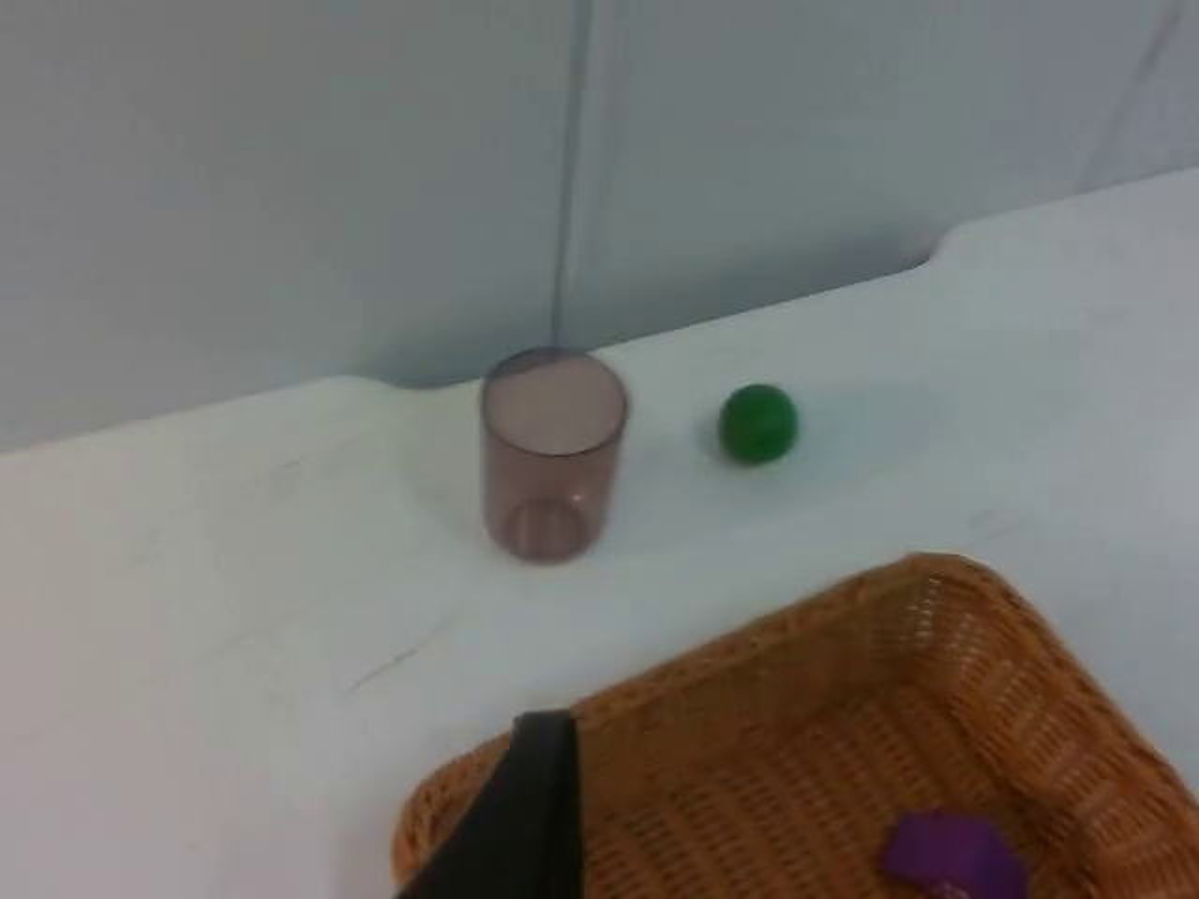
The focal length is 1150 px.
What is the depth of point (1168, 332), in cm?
76.4
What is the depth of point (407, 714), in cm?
54.2
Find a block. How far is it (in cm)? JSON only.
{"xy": [954, 856], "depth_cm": 47.7}
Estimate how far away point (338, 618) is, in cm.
57.3
